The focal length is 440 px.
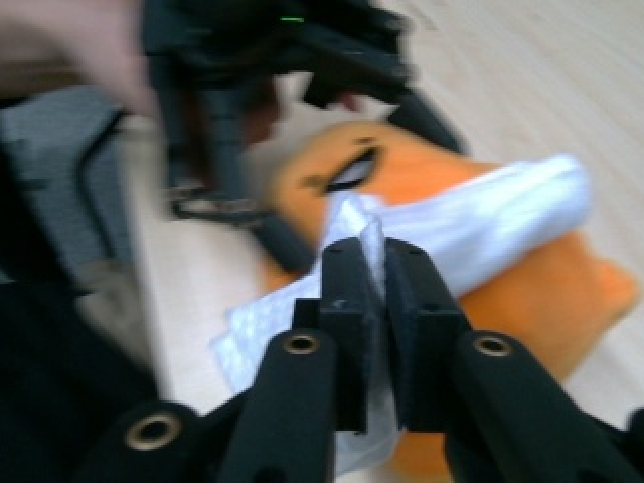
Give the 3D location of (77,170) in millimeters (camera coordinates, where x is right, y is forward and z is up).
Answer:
(-681, 1222, 199)

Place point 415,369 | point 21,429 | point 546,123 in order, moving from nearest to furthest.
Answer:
point 415,369 → point 21,429 → point 546,123

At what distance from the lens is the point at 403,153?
0.158 metres

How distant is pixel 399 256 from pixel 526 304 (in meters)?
0.066

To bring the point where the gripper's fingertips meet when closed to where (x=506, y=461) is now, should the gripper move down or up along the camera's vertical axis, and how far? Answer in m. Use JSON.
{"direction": "down", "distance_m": 0.020}

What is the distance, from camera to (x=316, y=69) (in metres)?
0.177

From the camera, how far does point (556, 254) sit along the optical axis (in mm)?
146

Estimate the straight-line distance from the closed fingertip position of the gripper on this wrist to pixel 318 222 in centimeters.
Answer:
5.2

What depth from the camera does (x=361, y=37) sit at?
18.1 cm

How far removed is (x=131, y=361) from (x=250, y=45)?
0.256 m

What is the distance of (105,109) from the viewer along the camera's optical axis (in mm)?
1353

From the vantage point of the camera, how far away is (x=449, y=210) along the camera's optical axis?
0.127m

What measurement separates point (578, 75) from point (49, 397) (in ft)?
1.381

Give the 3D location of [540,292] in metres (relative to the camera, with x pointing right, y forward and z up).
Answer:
(0.072, 0.142, -0.017)

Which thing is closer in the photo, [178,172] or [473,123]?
[178,172]

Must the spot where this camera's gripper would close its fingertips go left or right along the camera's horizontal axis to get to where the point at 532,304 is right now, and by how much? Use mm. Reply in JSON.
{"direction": "right", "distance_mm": 57}

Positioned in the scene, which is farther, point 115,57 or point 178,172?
point 115,57

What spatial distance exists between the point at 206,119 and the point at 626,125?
10.76 inches

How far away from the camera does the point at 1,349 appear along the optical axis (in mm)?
291

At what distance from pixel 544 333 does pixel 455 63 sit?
25.3 centimetres

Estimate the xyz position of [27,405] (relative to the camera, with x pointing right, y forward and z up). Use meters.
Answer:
(-0.178, 0.265, -0.099)

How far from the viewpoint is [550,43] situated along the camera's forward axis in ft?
1.096

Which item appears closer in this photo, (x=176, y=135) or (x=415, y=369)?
(x=415, y=369)

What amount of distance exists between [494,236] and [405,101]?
0.087 m

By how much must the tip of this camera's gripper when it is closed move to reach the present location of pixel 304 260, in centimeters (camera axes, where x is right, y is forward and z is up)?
(-1.6, 4.3, 0.0)

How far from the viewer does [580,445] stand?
0.163 ft

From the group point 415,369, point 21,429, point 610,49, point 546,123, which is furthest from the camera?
point 610,49
